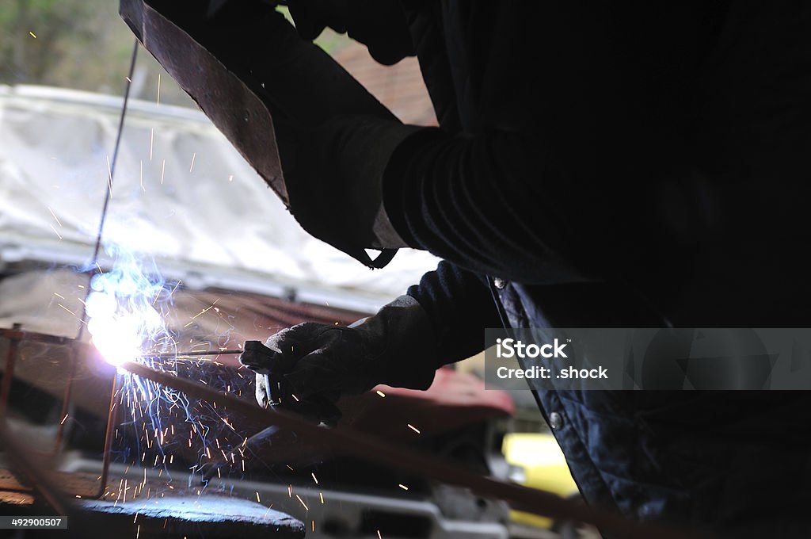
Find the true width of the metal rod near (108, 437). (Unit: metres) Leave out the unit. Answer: 0.01
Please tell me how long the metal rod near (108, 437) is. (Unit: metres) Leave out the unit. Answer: 0.17
